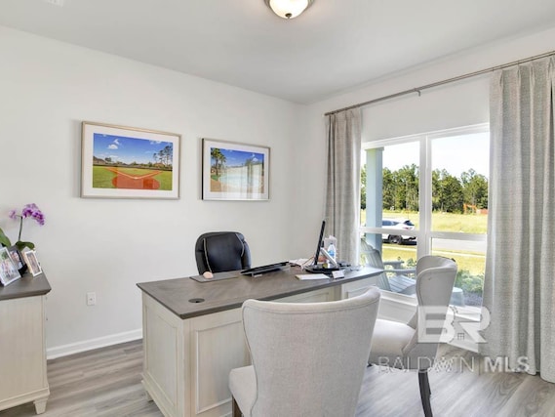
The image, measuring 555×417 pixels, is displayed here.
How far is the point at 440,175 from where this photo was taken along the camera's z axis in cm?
323

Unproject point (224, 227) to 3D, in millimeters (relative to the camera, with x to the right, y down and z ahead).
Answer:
(-610, 215, 3781)

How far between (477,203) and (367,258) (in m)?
1.30

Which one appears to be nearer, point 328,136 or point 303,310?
point 303,310

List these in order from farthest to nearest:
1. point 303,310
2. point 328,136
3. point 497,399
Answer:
point 328,136 > point 497,399 > point 303,310

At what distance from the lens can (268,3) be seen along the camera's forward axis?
2.18m

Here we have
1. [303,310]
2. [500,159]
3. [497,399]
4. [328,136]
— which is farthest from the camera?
[328,136]

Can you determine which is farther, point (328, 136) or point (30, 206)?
point (328, 136)

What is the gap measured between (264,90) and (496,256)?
2944mm

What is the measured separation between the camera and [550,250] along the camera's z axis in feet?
7.98

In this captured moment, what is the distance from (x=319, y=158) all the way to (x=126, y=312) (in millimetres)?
2835

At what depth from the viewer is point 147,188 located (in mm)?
3166

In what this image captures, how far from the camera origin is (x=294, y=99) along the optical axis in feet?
14.1

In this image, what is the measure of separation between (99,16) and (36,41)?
27.7 inches

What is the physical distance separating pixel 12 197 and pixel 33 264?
63 cm

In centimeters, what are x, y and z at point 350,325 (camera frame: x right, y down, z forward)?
(27, 43, 120)

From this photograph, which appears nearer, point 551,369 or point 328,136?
point 551,369

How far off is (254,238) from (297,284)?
2.04m

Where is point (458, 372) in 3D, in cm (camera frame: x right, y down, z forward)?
(140, 126, 254)

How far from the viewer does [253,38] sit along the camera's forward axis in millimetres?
2684

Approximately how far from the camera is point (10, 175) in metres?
2.53

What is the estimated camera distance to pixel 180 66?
3261 millimetres

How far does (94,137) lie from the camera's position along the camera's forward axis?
2862 millimetres
